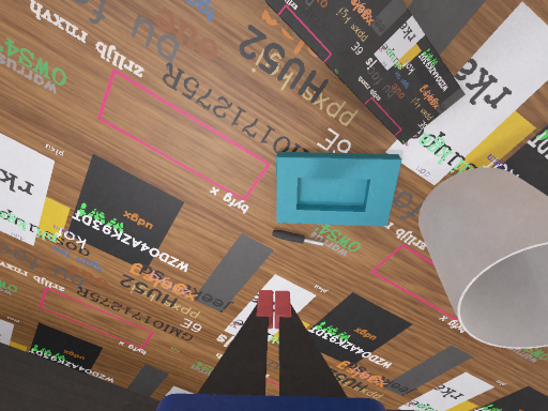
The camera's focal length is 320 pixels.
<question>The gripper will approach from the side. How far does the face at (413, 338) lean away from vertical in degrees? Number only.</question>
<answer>90</answer>
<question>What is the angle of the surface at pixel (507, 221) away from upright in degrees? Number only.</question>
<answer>2</answer>
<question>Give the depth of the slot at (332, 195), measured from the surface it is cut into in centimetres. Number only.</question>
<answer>1</answer>
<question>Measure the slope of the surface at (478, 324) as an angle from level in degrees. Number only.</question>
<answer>89</answer>
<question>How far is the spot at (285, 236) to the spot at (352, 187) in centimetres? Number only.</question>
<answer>7</answer>
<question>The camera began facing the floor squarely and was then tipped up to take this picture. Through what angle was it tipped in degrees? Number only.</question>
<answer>33</answer>
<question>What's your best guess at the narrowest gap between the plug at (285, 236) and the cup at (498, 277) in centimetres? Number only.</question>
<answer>8</answer>
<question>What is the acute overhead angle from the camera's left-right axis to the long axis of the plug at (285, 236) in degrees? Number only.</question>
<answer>12</answer>
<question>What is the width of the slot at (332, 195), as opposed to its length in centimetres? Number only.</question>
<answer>3</answer>
